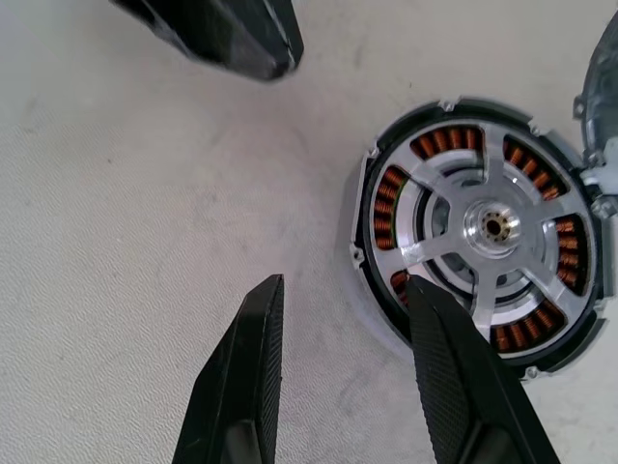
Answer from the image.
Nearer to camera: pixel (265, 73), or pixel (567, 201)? pixel (265, 73)
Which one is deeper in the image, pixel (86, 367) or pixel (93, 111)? pixel (93, 111)
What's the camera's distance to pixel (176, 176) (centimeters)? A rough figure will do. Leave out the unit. 13
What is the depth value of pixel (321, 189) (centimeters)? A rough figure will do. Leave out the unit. 14
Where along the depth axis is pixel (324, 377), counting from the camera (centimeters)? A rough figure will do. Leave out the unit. 12
